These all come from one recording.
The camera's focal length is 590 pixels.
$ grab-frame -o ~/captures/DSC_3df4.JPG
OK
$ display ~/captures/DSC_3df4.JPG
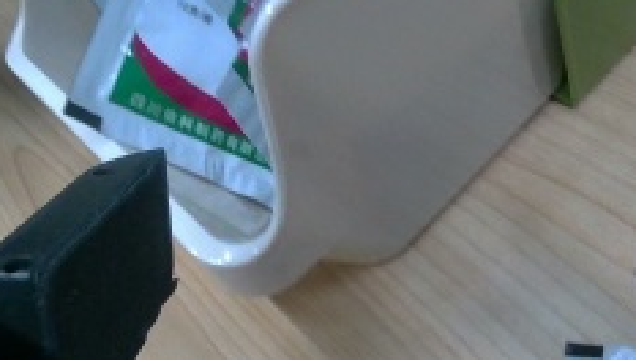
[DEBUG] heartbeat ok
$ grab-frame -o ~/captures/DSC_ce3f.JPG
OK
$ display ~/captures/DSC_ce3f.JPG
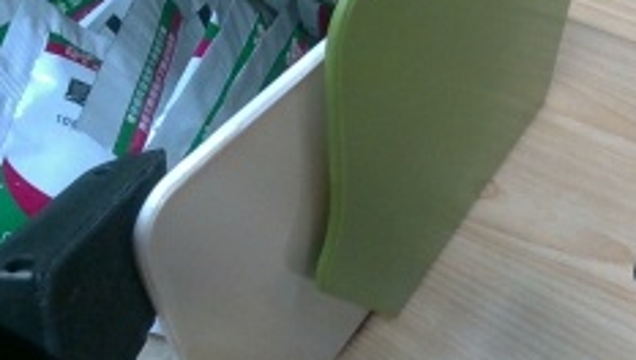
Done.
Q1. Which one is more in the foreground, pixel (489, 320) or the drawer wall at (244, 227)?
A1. The drawer wall at (244, 227).

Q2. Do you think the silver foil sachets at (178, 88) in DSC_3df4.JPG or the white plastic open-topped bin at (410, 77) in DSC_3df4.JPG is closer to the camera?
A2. The white plastic open-topped bin.

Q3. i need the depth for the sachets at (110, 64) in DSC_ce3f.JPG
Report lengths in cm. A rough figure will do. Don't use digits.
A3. Sixteen centimetres.

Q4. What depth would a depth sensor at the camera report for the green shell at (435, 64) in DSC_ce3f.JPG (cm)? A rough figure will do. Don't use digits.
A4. Twelve centimetres.

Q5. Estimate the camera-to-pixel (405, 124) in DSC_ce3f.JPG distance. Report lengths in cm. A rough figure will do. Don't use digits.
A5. Twelve centimetres.

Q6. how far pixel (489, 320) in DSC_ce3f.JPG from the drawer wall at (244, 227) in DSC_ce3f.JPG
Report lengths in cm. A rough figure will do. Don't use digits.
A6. Twelve centimetres.

